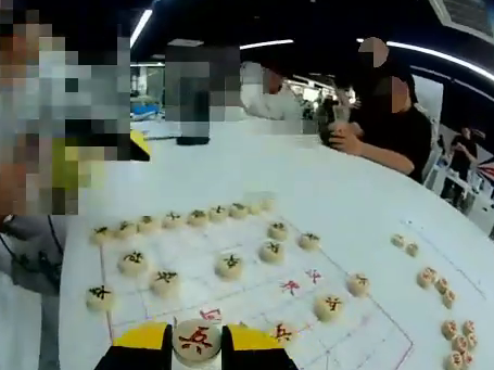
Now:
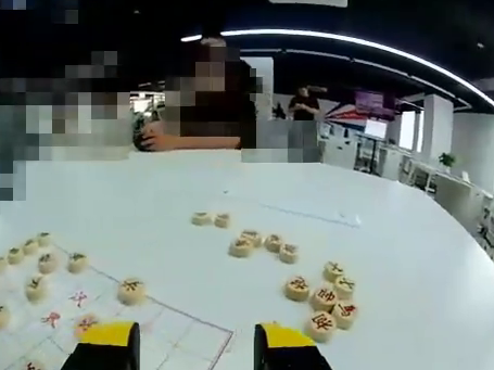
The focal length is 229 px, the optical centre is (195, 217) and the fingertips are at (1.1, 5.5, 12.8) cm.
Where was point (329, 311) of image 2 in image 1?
[461, 354]
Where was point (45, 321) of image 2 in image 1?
[283, 286]
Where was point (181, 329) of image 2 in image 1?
[387, 329]
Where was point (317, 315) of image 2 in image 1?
[455, 353]
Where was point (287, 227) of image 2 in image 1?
[449, 275]
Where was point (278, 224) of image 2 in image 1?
[444, 270]
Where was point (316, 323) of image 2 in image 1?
[454, 359]
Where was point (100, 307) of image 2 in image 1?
[334, 290]
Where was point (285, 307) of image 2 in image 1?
[439, 339]
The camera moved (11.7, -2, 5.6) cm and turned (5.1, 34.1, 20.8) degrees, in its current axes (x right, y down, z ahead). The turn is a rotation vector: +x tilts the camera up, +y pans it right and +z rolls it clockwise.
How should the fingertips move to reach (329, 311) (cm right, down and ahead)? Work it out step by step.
Match in image 1: (461, 354)
Lens distortion: too large to triangulate
Depth by eye ≈ 17.1 cm
Right of the camera ≈ 12.2 cm
Down from the camera ≈ 8.6 cm
From the fingertips = (right, down, depth) - fingertips = (12.2, 8.6, 17.1) - (1.1, 5.5, 12.8) = (11.1, 3.1, 4.3) cm
Between the fingers? no
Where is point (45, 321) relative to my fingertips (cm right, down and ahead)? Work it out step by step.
Match in image 1: (283, 286)
Lens distortion: too large to triangulate
Depth by eye ≈ 15.8 cm
Right of the camera ≈ -13.6 cm
Down from the camera ≈ 9.4 cm
From the fingertips = (right, down, depth) - fingertips = (-13.6, 9.4, 15.8) - (1.1, 5.5, 12.8) = (-14.7, 3.9, 3.0) cm
Between the fingers? no
